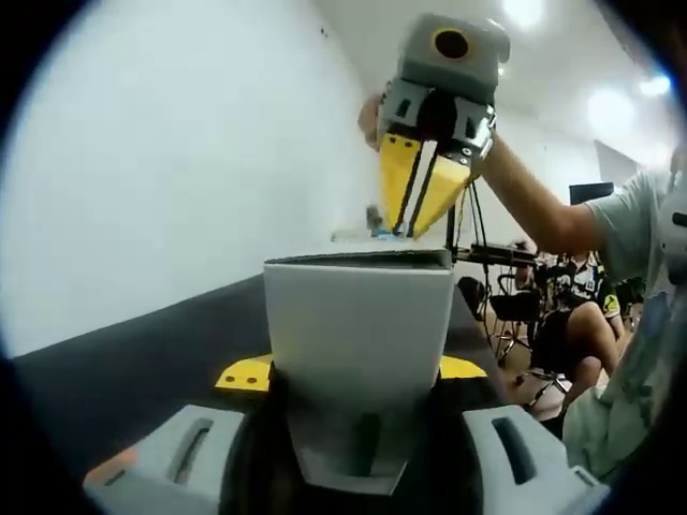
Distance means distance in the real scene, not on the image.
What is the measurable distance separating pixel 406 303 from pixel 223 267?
685mm

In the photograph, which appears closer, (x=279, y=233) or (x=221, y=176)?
(x=221, y=176)

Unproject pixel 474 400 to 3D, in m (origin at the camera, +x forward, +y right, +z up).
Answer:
(0.061, 0.046, -0.052)

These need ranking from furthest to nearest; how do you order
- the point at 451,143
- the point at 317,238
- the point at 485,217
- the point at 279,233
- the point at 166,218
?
the point at 485,217 → the point at 317,238 → the point at 279,233 → the point at 166,218 → the point at 451,143

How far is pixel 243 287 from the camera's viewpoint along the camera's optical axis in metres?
0.63

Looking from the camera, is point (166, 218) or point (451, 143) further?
point (166, 218)

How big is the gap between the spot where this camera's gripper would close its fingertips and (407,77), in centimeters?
19.7

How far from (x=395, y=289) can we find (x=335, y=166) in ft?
4.89

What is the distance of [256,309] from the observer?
18.31 inches

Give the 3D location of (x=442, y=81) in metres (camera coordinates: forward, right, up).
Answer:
(0.121, 0.071, 0.133)

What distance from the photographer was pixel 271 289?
81mm

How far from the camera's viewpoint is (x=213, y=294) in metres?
0.54

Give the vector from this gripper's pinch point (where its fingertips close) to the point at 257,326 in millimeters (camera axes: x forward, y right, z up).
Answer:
(259, -167, -79)

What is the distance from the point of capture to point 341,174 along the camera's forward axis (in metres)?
1.55

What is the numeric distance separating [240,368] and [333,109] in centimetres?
162.0

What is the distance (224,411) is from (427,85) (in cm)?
22.7

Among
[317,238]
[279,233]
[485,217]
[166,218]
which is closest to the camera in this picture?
[166,218]

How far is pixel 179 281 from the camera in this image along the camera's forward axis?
46.4cm

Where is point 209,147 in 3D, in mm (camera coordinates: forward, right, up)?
(509, -401, 317)

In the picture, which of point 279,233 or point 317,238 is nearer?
point 279,233

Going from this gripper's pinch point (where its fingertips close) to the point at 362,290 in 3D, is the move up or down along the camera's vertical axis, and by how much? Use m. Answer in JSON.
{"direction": "up", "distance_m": 0.039}

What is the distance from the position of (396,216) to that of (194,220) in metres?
0.59

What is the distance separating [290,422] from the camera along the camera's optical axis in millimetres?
90

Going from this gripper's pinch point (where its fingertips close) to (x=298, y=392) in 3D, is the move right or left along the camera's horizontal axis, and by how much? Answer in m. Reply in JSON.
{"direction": "left", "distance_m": 0.020}

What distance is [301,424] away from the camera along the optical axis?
89 mm

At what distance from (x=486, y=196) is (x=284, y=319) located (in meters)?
2.65

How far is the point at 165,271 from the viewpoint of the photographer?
42.1cm
